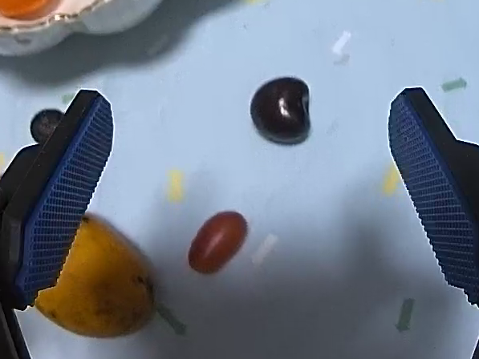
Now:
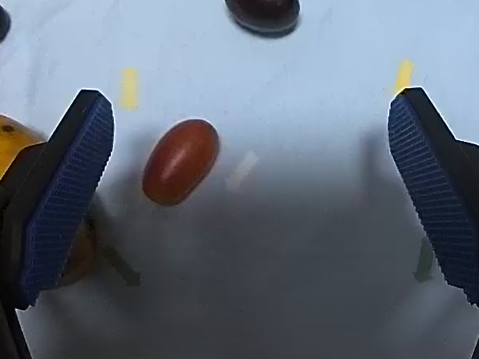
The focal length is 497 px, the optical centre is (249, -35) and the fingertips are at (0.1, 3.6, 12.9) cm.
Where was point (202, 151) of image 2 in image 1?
[234, 235]
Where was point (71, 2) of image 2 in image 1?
[124, 113]
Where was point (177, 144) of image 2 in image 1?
[215, 229]
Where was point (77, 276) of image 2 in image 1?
[138, 328]
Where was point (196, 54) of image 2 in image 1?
[228, 158]
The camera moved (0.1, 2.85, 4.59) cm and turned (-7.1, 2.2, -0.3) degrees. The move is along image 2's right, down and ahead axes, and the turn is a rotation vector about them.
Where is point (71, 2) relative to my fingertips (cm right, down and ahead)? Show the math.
Same point in image 1: (124, 113)
Lens distortion: too large to triangulate
Estimated depth ≈ 19.0 cm
Right of the camera ≈ -7.2 cm
Down from the camera ≈ 1.5 cm
Offset = (right, down, depth) − fingertips = (-7.2, 1.5, 19.0) − (0.1, 3.6, 12.9) = (-7.3, -2.1, 6.1) cm
Is that point where the fingertips would close? no
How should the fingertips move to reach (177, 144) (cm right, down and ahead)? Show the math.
Same point in image 1: (215, 229)
Lens distortion: large, but it has little effect on this depth
Corrected for the turn = (215, 229) rotated by (7.1, -2.2, 0.3) degrees = (197, 155)
Parallax in x = 197 − 177 = 20 px
Pixels from centre = 197 − 249 = -52 px
Depth = (focal length × move right − pixels from centre × move ahead) / parallax = (497 × 0.1 − (-52) × 4.59) / 20 = (49.7 − (-238.68)) / 20 = 288.38 / 20 = 14.4 cm
Right of the camera ≈ -2.2 cm
Down from the camera ≈ 5.5 cm
Offset = (right, down, depth) − fingertips = (-2.2, 5.5, 14.4) − (0.1, 3.6, 12.9) = (-2.3, 1.9, 1.5) cm
Is that point where the fingertips would close? no
